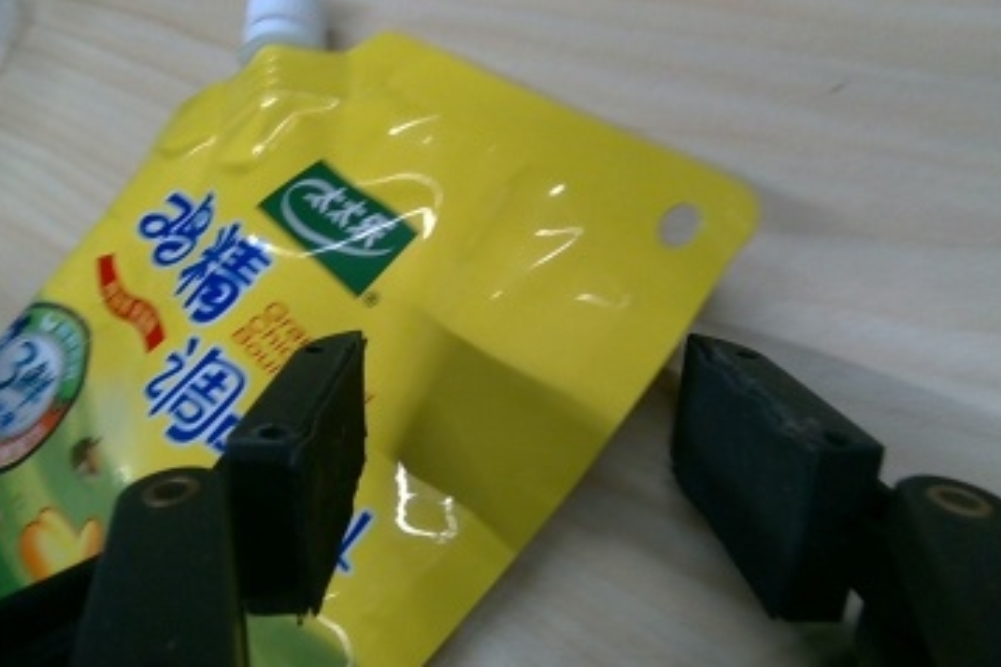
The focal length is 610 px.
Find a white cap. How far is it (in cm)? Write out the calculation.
Pixel: (281, 21)
Endpoints: (245, 28), (326, 28)
Span in the image = 326 - 245 = 81 px
Actual span ≈ 2.0 cm
Depth = focal length · actual span / span in the image = 610 · 2.0 / 81 = 15.1 cm
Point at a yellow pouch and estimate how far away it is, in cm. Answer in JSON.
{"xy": [368, 194], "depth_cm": 12.9}
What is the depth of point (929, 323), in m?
0.099
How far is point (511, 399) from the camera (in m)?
0.108
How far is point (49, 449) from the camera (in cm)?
13.3
